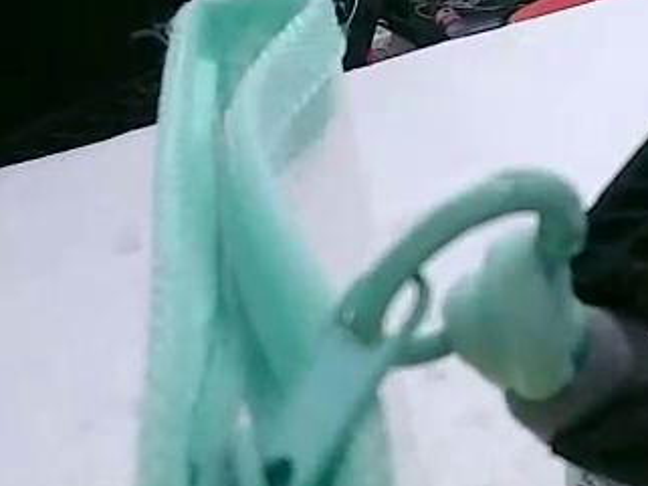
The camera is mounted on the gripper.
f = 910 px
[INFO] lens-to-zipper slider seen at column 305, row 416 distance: 91 millimetres
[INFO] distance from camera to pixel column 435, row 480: 337 millimetres
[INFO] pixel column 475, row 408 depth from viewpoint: 366 millimetres
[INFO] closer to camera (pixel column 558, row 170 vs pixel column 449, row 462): Pixel column 449, row 462
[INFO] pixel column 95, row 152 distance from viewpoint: 538 millimetres
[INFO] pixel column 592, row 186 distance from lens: 493 millimetres
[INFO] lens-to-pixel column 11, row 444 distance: 359 millimetres
